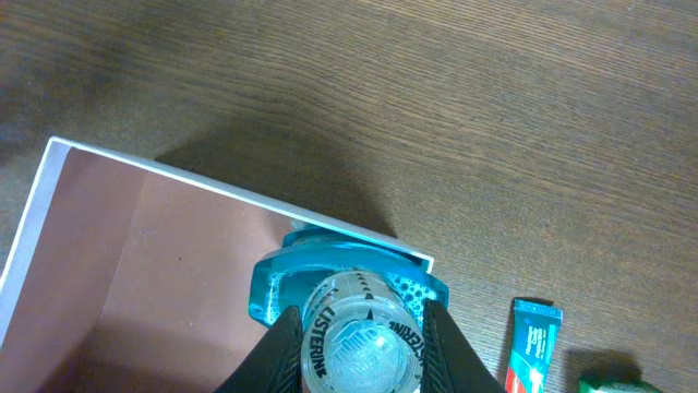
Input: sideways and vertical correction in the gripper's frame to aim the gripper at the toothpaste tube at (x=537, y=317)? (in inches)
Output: Shift 5.5 inches right and 4.7 inches down.
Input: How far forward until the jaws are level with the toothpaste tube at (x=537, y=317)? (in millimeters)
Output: Approx. 128 millimeters.
